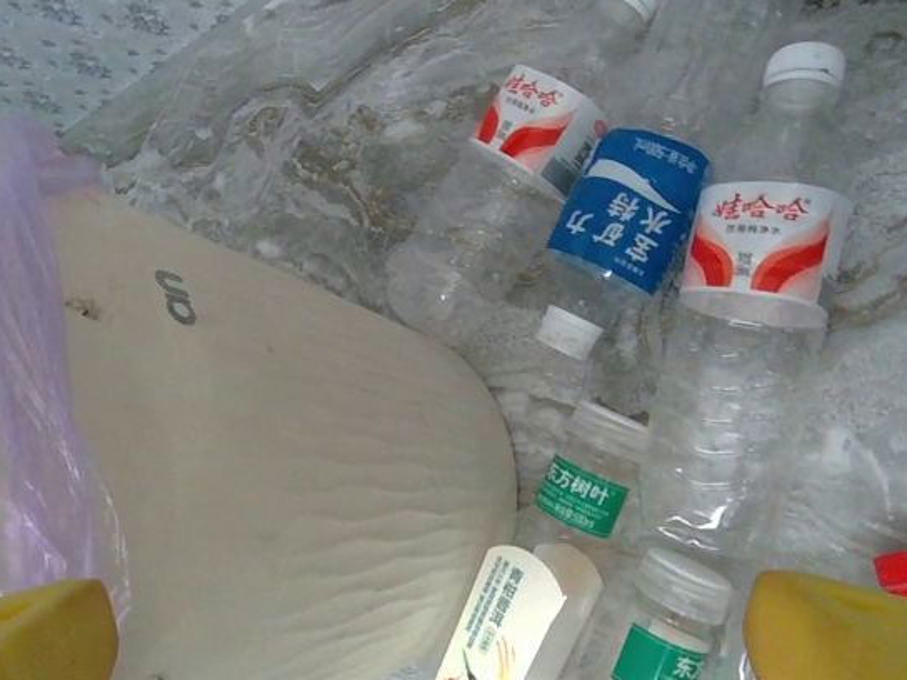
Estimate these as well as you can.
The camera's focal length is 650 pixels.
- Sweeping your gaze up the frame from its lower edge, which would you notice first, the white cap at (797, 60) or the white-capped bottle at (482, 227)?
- the white-capped bottle
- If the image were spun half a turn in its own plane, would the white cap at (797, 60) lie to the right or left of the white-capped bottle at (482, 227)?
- left
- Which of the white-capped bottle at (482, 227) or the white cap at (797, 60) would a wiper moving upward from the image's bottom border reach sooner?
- the white-capped bottle
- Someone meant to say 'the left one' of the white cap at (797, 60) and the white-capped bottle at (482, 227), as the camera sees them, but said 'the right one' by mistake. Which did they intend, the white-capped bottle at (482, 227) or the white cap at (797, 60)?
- the white-capped bottle
